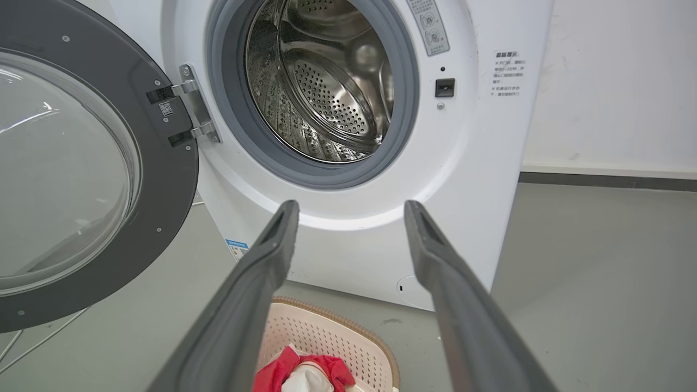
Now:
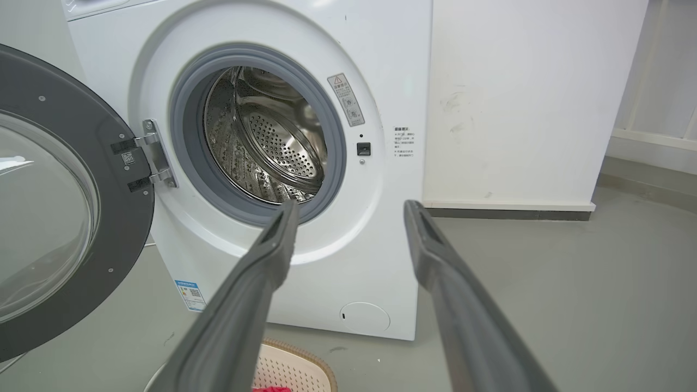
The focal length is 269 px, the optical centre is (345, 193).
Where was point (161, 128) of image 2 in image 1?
[199, 73]
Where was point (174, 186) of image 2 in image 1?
[218, 141]
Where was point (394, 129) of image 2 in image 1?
[495, 56]
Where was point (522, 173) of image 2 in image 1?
[623, 129]
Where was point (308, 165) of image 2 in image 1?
[359, 121]
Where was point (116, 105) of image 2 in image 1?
[149, 47]
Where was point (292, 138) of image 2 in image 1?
[342, 89]
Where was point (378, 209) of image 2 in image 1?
[458, 169]
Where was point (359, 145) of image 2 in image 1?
[439, 82]
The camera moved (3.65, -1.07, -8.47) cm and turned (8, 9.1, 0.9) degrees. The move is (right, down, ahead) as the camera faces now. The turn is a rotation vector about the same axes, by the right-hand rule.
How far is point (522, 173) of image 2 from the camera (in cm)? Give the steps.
Same point in image 1: (623, 129)
Lens distortion: too large to triangulate
Estimated depth ≈ 97.9 cm
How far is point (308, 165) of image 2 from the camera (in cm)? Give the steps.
Same point in image 1: (359, 121)
Lens distortion: small
With the camera's turn undone = (359, 121) rotated by (-8, -9.1, -0.9) degrees = (315, 160)
Shift in x = 315 - 308 = 7 px, too small to triangulate
Estimated depth ≈ 90.8 cm
